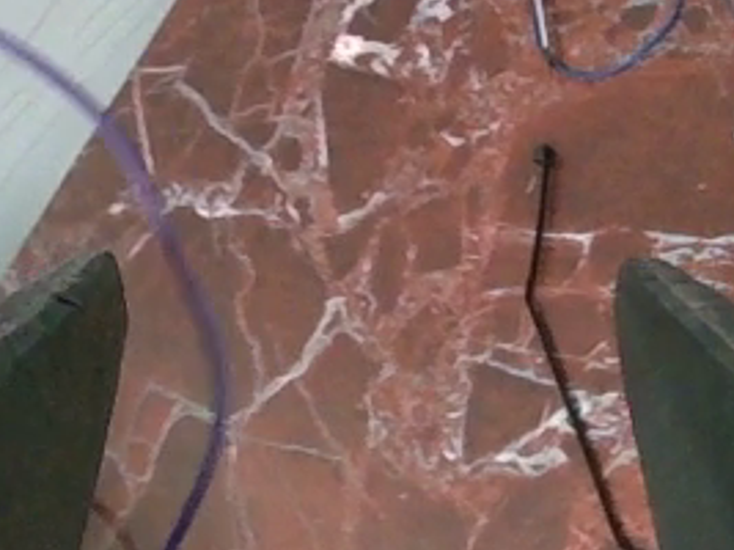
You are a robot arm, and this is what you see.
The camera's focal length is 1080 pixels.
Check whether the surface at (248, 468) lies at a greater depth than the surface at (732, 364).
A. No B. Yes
B.

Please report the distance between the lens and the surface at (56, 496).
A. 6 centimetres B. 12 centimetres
B.

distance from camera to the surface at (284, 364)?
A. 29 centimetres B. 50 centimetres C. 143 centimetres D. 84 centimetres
B.

